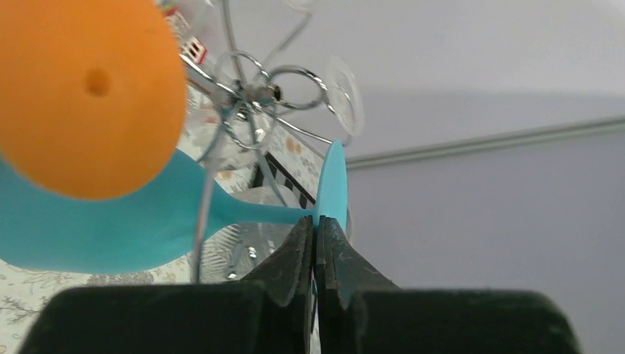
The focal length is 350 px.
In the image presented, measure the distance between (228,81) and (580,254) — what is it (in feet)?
2.88

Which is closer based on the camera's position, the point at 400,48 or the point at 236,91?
the point at 236,91

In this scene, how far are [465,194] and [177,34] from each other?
0.76 meters

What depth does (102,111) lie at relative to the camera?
0.12 metres

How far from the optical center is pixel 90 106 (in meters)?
0.11

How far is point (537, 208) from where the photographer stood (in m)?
0.82

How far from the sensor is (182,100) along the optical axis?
0.14 meters

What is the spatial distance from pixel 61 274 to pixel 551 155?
0.99 m

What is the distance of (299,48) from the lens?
2.055 feet

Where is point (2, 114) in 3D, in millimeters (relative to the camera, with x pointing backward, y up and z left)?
(-94, 16, 82)

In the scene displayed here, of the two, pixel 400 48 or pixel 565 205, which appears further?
pixel 565 205

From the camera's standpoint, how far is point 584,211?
2.517ft

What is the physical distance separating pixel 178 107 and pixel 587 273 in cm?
91.4

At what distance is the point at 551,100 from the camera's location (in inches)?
29.04

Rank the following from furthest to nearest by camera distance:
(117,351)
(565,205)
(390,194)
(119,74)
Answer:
(390,194), (565,205), (119,74), (117,351)

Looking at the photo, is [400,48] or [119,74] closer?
[119,74]

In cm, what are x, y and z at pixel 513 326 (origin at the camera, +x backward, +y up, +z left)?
(-3.0, -1.3, -1.8)

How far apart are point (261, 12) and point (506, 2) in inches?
14.79

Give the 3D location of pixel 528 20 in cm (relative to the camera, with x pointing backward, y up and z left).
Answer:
(-54.1, 25.0, -34.5)

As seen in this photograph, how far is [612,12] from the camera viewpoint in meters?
0.52

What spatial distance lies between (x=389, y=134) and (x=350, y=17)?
16.47 inches

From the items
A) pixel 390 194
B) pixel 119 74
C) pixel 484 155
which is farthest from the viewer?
pixel 390 194

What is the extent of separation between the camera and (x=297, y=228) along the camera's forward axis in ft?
0.41
